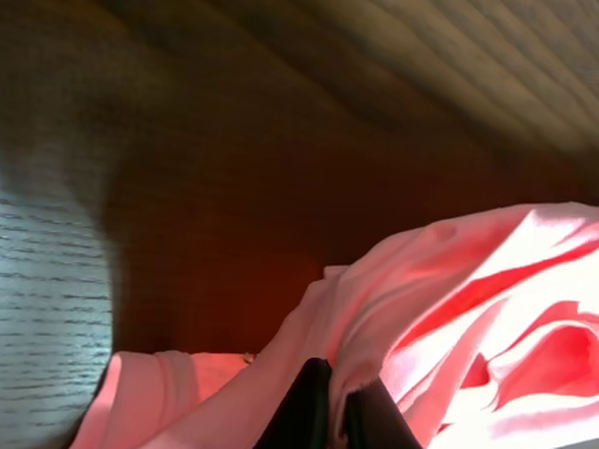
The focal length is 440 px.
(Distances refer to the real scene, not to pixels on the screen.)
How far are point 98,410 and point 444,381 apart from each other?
136mm

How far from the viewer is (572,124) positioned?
224 millimetres

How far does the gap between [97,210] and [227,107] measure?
0.05 meters

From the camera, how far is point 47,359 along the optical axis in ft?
0.47

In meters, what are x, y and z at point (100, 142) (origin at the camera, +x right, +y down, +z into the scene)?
(-0.056, -0.023, 0.128)

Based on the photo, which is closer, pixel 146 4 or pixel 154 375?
pixel 146 4

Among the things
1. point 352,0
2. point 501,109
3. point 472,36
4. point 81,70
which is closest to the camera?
point 81,70

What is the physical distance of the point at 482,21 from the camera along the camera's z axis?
0.17 metres

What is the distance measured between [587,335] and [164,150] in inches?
10.58

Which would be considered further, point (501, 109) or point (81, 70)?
point (501, 109)

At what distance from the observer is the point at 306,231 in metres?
0.17

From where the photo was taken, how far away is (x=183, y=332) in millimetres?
163

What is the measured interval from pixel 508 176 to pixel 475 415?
0.14 m

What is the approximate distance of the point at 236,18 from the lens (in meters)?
0.13

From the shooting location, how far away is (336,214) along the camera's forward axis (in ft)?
0.57

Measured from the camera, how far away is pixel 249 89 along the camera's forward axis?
0.462 ft

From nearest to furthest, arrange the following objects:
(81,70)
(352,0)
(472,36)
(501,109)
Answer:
(81,70)
(352,0)
(472,36)
(501,109)

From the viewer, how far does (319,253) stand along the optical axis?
17.8cm

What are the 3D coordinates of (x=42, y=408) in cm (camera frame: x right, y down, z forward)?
(-8.3, 6.0, 15.0)

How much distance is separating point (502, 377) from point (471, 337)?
79 millimetres

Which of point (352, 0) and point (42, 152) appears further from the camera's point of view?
point (352, 0)

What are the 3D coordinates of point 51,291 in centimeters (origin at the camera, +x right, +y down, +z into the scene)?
(-7.4, 2.0, 13.7)

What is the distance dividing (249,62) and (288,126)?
0.97 inches
